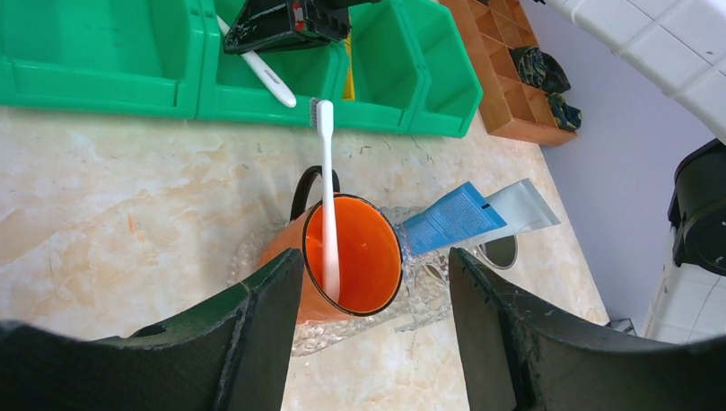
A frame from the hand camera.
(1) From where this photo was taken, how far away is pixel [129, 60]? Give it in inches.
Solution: I'd estimate 12.6 inches.
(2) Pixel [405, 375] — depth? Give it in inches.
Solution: 14.7 inches.
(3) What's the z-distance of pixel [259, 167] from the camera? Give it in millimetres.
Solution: Looks like 360 millimetres.
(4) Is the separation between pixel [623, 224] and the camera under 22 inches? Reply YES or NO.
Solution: NO
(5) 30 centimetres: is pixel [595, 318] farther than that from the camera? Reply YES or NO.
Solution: YES
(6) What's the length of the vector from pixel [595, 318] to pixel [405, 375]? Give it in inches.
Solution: It comes to 17.7 inches.
